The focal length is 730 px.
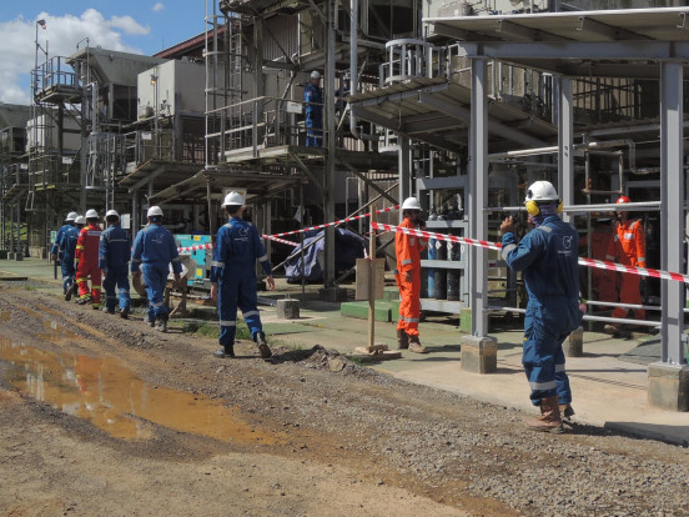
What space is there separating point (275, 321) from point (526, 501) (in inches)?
332

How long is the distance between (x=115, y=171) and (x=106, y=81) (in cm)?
553

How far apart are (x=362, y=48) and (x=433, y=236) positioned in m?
9.07

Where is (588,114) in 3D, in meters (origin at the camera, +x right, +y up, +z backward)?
(4.69, 2.77, -13.76)

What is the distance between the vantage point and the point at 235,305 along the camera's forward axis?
9622 millimetres

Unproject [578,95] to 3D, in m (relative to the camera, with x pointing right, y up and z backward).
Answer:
(4.92, 3.43, -15.06)

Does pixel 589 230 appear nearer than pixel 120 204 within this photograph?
Yes

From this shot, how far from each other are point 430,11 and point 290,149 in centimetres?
405

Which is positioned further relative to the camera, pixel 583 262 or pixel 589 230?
pixel 589 230

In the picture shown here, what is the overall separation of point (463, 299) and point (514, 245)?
190 inches

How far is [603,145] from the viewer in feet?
33.3

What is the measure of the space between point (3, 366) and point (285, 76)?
48.3 feet

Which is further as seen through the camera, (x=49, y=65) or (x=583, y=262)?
(x=49, y=65)

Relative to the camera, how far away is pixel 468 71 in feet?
42.6

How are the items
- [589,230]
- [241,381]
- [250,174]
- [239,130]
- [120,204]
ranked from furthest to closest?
[120,204] > [239,130] > [250,174] > [589,230] > [241,381]

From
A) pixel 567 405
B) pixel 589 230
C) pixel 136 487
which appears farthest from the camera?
pixel 589 230

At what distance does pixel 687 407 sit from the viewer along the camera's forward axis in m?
6.40

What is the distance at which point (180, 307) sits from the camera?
45.1 ft

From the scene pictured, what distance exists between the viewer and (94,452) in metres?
5.72

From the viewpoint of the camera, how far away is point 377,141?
56.7 feet

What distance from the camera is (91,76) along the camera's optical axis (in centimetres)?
2827

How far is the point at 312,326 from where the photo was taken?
12.0 metres

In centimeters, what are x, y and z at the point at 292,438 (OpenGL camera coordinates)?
(-42, -147, -603)
